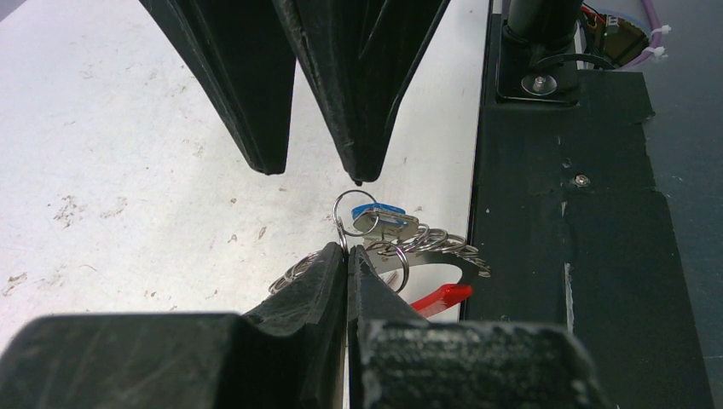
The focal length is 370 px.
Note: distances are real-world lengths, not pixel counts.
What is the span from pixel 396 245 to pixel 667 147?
0.275 m

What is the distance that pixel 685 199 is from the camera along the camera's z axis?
263 mm

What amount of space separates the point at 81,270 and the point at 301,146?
208mm

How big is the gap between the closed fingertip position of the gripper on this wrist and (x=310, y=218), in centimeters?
15.0

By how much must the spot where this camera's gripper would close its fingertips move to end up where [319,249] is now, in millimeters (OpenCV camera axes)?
(-25, 13, 131)

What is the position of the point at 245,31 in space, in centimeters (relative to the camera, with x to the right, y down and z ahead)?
(-3.9, -6.1, 12.5)

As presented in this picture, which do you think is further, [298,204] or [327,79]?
[298,204]

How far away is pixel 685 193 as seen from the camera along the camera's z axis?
0.266 meters

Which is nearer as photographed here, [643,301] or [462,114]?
[643,301]

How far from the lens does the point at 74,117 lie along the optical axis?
40.4 centimetres

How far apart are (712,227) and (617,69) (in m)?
0.168

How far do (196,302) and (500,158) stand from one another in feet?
0.862

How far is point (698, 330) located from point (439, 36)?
337mm

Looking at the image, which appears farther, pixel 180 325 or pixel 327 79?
pixel 327 79

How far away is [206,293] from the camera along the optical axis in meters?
0.272

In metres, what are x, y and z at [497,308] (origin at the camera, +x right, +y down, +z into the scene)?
(0.090, 0.065, 0.240)

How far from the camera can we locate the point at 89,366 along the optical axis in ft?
0.100

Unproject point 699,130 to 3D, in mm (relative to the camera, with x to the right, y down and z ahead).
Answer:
(273, -63, 292)

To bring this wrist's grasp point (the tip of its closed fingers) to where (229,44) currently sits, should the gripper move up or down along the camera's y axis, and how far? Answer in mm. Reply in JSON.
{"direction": "up", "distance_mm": 71}

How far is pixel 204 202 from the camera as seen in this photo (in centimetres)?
31.8

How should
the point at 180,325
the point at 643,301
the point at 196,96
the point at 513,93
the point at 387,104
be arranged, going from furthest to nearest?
the point at 196,96 > the point at 513,93 > the point at 643,301 > the point at 387,104 > the point at 180,325

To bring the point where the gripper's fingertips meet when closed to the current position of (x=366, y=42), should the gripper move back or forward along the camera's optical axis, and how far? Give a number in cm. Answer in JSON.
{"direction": "back", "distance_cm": 4.7}

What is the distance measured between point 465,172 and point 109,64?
0.450m

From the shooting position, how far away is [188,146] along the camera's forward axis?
1.168 feet

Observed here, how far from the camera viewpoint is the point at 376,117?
4.45 inches

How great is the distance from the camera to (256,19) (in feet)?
0.422

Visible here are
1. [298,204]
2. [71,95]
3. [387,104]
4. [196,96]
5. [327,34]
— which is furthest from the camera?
[71,95]
